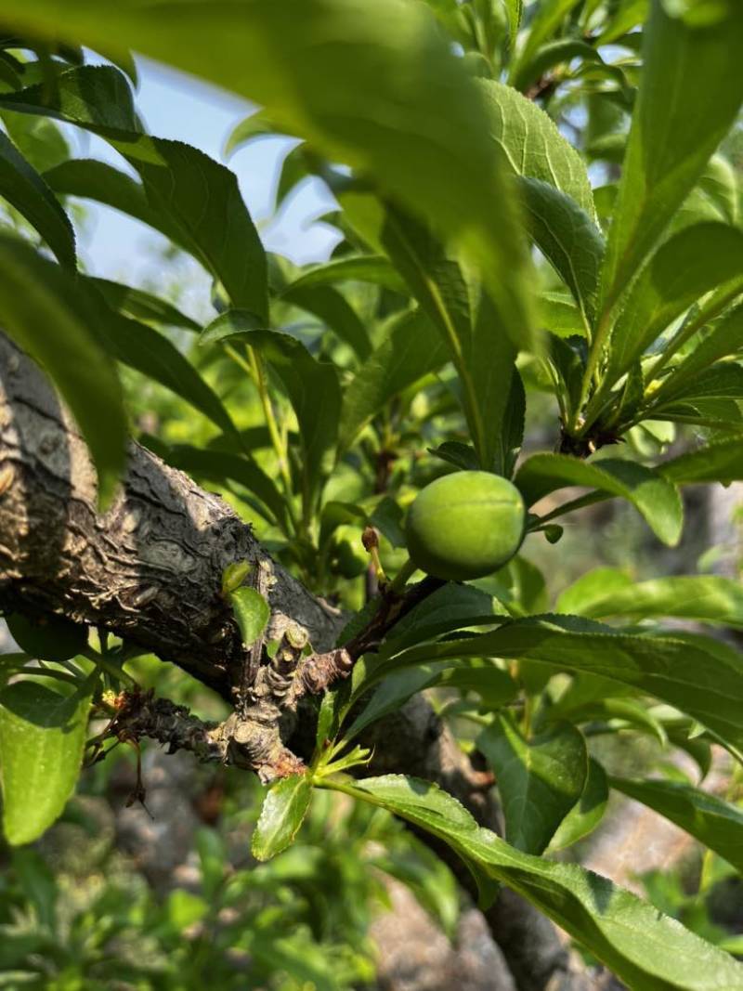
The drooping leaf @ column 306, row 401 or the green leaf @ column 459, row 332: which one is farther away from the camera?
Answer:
the drooping leaf
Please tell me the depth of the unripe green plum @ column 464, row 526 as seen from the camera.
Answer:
28.7 centimetres
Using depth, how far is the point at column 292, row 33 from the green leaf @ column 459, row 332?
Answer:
11.6 centimetres
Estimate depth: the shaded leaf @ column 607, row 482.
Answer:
28.6 centimetres
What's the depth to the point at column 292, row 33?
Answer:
19.2 centimetres
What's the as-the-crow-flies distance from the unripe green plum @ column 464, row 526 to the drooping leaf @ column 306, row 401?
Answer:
13.0 centimetres
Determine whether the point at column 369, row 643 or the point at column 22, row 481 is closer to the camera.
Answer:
the point at column 22, row 481
